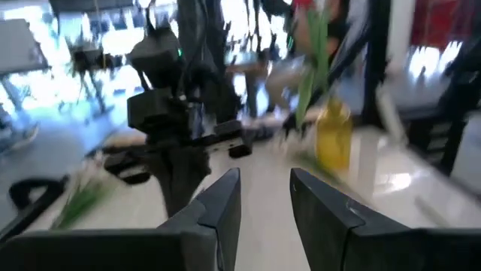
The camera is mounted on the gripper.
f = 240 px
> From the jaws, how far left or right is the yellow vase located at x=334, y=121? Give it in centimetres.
Something like 15.4 centimetres to the right.
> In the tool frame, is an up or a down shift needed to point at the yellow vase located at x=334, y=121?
Move down.
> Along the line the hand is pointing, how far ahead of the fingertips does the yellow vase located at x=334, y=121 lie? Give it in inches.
About 12.8 inches.
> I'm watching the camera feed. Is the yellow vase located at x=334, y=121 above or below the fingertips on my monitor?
The yellow vase located at x=334, y=121 appears above the fingertips in the camera image.
